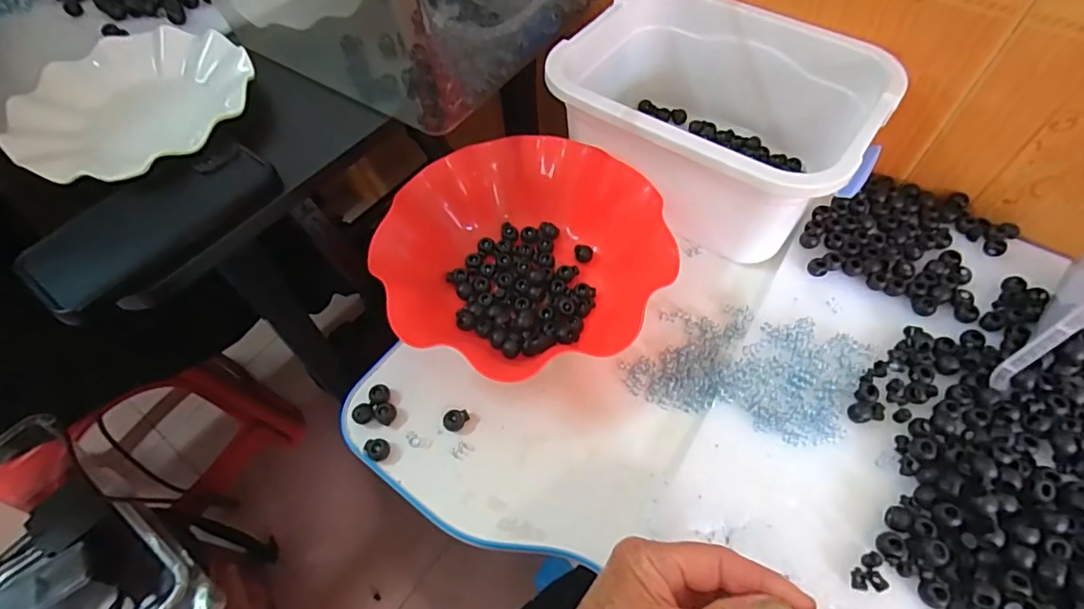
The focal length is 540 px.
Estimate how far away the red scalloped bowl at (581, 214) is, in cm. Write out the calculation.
Edges: (368, 259), (679, 259)
Physical size ≈ 25.6 cm
Size in the image = 679 − 368 = 311 px
Distance = focal length × physical size ÷ size in the image = 540 × 25.6 ÷ 311 = 44.5 cm
